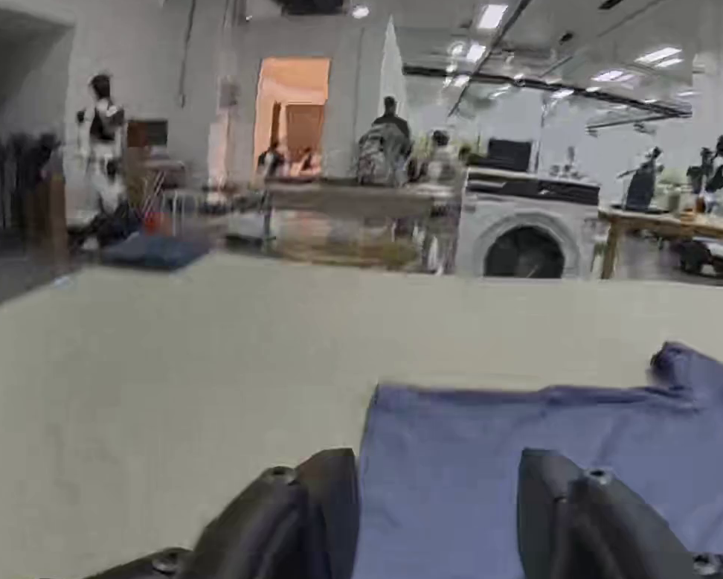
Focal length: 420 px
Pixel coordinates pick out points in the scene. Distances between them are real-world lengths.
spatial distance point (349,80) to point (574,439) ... 662.7 cm
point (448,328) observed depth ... 80.2 cm
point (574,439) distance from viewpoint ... 46.0 cm
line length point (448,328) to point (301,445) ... 42.9 cm
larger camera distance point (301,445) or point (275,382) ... point (275,382)
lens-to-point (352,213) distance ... 182.1 cm
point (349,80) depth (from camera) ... 610.8 cm
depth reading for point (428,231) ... 199.2 cm
